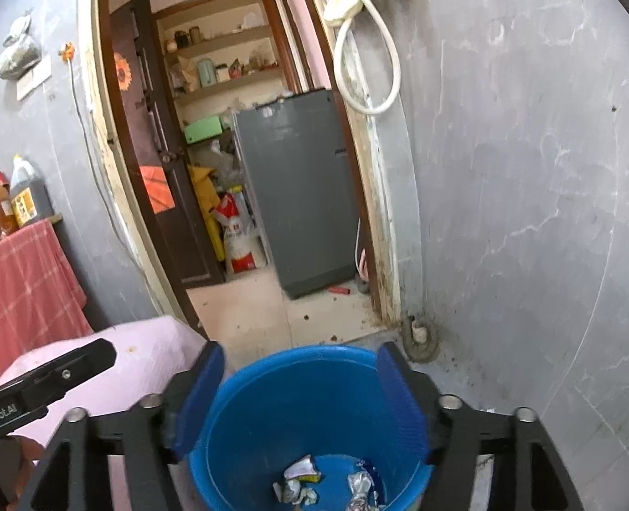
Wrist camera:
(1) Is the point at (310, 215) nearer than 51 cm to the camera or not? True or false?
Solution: false
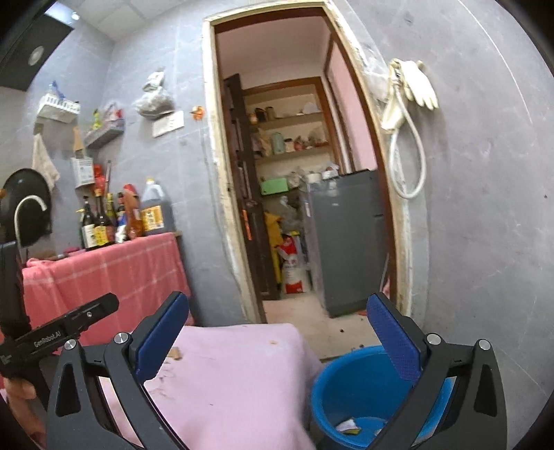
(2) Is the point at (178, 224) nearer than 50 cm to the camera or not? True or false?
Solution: false
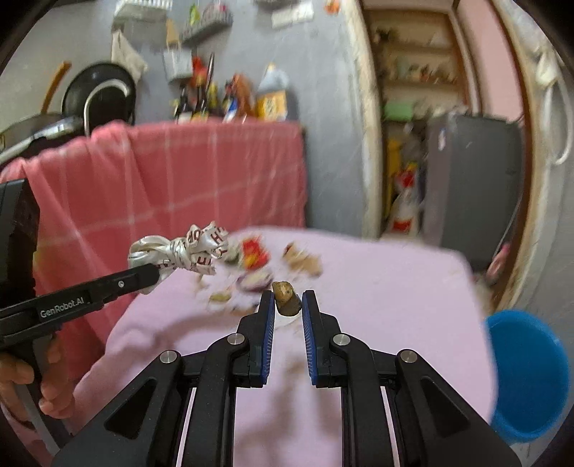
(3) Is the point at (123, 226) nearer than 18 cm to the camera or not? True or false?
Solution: false
